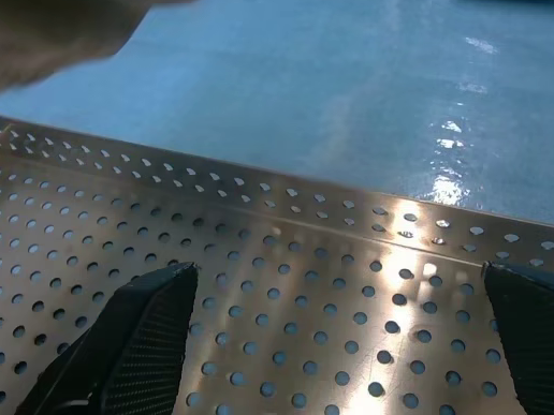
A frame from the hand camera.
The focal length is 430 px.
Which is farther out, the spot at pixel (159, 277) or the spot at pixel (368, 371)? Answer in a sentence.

Comparing the spot at pixel (368, 371) and the spot at pixel (159, 277), the more distant object is the spot at pixel (368, 371).

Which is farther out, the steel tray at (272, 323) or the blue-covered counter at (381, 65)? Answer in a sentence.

Comparing the blue-covered counter at (381, 65) and the steel tray at (272, 323), the more distant object is the blue-covered counter.

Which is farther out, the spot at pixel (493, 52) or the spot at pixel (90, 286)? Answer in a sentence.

Comparing the spot at pixel (90, 286) and the spot at pixel (493, 52), the more distant object is the spot at pixel (493, 52).

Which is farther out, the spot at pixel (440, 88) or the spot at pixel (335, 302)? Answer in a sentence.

Comparing the spot at pixel (335, 302) and the spot at pixel (440, 88), the more distant object is the spot at pixel (440, 88).

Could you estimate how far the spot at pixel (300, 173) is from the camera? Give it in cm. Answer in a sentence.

The spot at pixel (300, 173) is at a depth of 28.7 cm.

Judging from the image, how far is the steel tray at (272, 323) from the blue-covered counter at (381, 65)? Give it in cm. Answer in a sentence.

The estimated distance from the blue-covered counter at (381, 65) to the steel tray at (272, 323) is 23.9 cm.

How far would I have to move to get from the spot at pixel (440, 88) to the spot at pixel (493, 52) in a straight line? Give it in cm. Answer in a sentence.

Taking depth into account, the spot at pixel (440, 88) and the spot at pixel (493, 52) are 6.8 cm apart.

